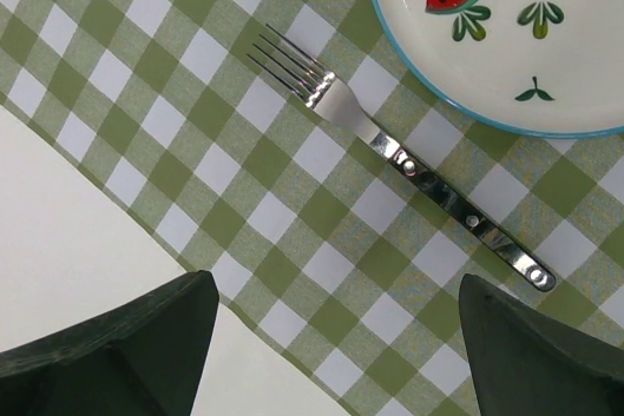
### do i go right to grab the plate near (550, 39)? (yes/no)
yes

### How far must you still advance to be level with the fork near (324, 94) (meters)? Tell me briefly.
Roughly 0.149 m ahead of the tips.

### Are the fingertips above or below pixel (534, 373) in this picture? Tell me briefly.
The fingertips appear above pixel (534, 373) in the picture.

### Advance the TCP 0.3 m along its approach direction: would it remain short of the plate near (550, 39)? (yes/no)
no

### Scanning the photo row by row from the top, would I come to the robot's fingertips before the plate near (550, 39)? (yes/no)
No.

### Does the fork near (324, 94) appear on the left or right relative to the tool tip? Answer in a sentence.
I'd say left.

